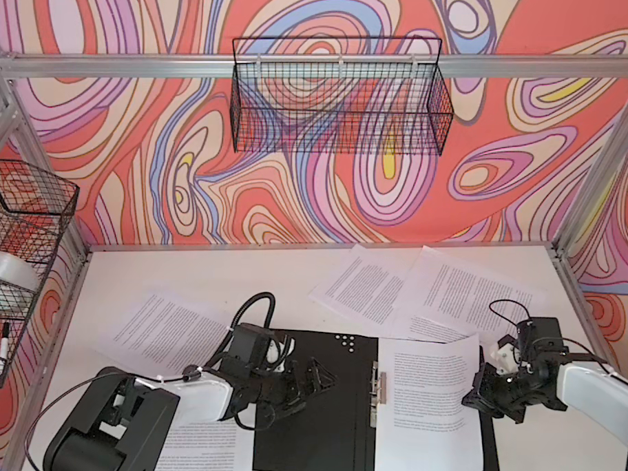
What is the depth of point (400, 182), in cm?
115.3
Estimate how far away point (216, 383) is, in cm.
68.2
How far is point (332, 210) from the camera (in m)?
1.212
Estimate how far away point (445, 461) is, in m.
0.891
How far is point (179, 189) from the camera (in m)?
1.149
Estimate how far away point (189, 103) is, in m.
0.996
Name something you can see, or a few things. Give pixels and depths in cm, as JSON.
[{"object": "metal folder clip", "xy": [379, 388], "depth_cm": 97.8}]
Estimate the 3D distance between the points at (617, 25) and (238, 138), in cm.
71.1
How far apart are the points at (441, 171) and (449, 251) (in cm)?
21.2
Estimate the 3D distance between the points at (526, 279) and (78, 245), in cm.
107.7
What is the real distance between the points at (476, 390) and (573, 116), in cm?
61.9
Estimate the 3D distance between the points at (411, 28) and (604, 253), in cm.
65.6
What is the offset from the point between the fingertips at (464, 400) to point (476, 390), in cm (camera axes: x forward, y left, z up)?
-10.3, 1.3, 3.8
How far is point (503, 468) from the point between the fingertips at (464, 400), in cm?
13.1
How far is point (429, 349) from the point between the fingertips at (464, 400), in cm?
13.9
